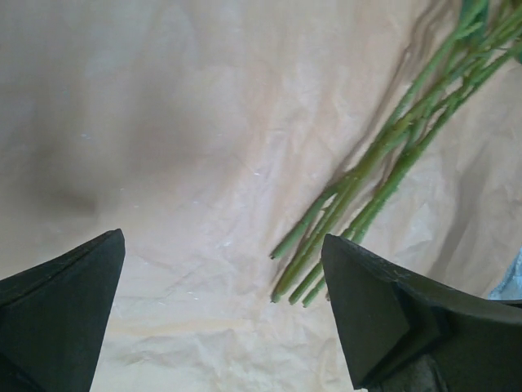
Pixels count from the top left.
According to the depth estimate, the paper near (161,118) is fifteen centimetres from the camera.
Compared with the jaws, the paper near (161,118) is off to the left.
